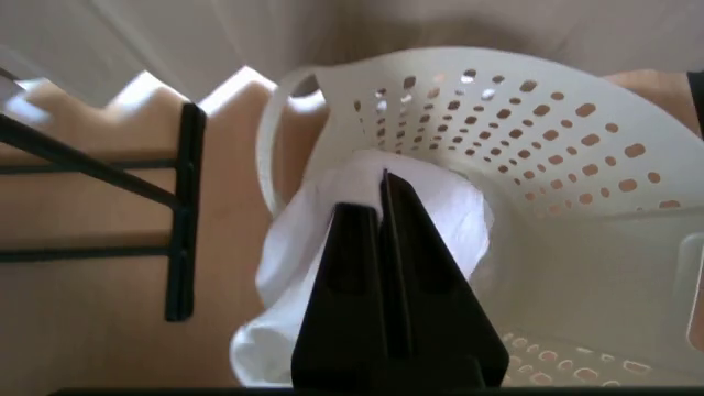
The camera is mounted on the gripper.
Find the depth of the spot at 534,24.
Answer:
Depth: 57.2 centimetres.
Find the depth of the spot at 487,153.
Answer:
Depth: 59.7 centimetres.
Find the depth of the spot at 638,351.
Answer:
Depth: 36.3 centimetres.
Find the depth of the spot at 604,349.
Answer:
Depth: 39.4 centimetres.
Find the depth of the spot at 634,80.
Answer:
Depth: 72.2 centimetres.
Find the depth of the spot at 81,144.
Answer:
Depth: 73.3 centimetres.
